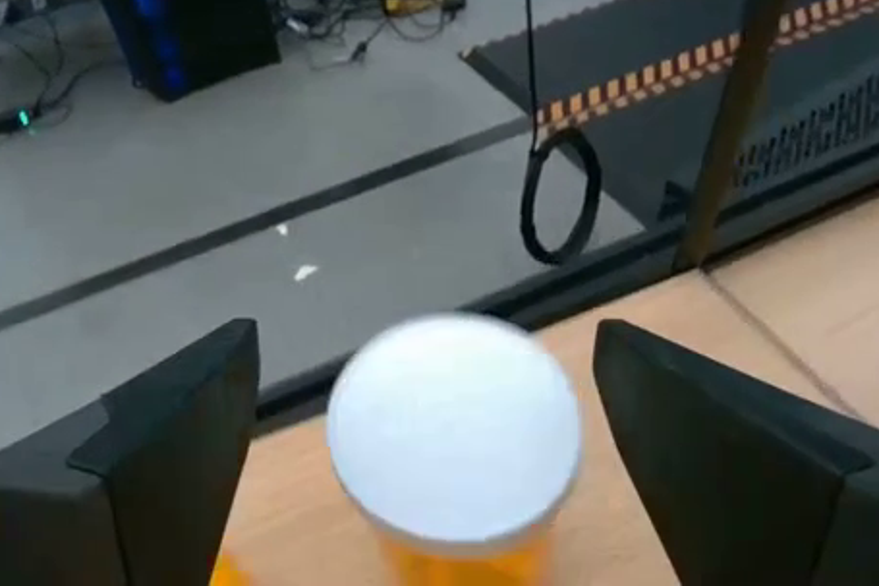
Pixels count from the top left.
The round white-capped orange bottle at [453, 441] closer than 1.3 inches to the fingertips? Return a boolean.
True

